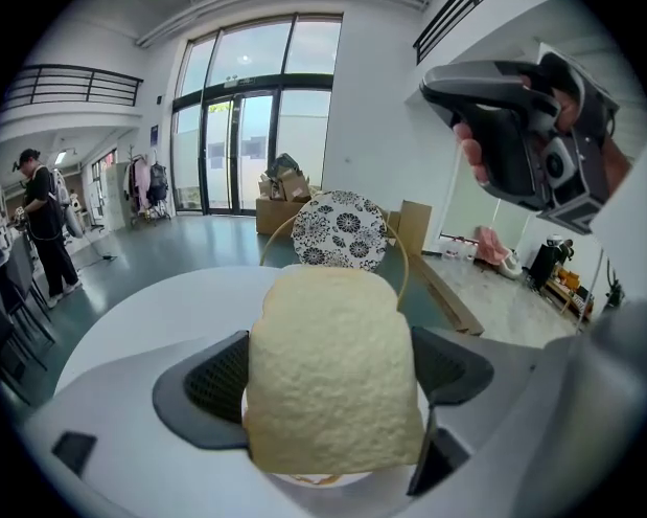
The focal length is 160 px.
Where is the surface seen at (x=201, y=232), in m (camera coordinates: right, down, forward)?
(-1.955, -0.407, 2.144)

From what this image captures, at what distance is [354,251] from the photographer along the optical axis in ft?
2.12

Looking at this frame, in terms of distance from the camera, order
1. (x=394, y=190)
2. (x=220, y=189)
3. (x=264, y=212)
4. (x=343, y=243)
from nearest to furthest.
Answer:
(x=343, y=243), (x=264, y=212), (x=394, y=190), (x=220, y=189)

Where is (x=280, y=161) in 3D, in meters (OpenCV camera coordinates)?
(-0.625, -1.403, 2.018)

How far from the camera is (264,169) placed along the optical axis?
2.60m

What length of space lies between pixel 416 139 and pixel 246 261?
10.103ft

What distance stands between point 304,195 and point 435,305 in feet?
6.51

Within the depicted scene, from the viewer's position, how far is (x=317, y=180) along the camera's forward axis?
2661 millimetres

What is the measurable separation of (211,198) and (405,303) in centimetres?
389.8

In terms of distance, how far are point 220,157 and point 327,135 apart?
7.047 ft

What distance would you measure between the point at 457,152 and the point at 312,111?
2.65 meters

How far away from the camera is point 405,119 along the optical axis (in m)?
1.82

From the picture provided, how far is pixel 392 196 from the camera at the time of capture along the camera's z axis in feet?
8.01

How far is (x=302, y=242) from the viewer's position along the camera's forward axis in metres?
0.67

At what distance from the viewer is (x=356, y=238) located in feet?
2.10

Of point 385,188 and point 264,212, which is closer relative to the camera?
point 264,212

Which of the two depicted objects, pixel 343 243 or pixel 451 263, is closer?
pixel 343 243

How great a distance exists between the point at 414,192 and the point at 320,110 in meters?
2.16

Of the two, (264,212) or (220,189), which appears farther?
(220,189)

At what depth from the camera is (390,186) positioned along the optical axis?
2373 millimetres

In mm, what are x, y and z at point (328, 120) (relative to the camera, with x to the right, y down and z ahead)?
(72, -2139, 1961)

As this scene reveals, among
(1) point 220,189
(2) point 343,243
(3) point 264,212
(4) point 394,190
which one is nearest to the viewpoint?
(2) point 343,243

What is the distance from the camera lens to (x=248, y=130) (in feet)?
7.37
